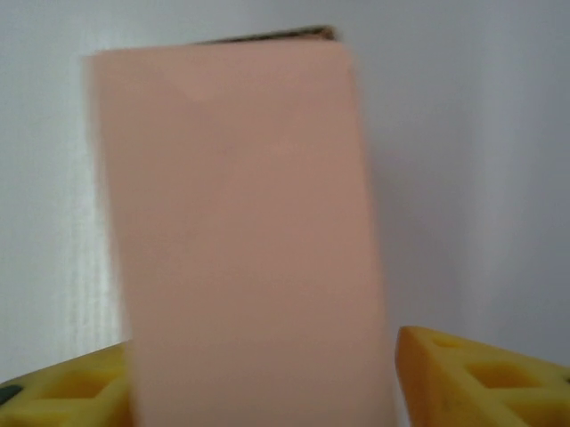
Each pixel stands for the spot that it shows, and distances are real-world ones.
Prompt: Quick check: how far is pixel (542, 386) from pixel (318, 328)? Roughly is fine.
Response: The distance of pixel (542, 386) from pixel (318, 328) is about 42 mm.

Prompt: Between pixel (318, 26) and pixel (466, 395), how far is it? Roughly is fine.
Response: Pixel (466, 395) and pixel (318, 26) sit about 138 mm from each other.

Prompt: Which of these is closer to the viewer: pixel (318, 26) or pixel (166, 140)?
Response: Comparing pixel (318, 26) with pixel (166, 140), the nearer to the camera is pixel (166, 140).

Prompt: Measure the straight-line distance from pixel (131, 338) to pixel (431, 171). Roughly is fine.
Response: The distance of pixel (131, 338) from pixel (431, 171) is about 131 mm.

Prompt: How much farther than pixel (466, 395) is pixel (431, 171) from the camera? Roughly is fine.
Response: The camera's distance to pixel (431, 171) is greater than its distance to pixel (466, 395) by 87 mm.

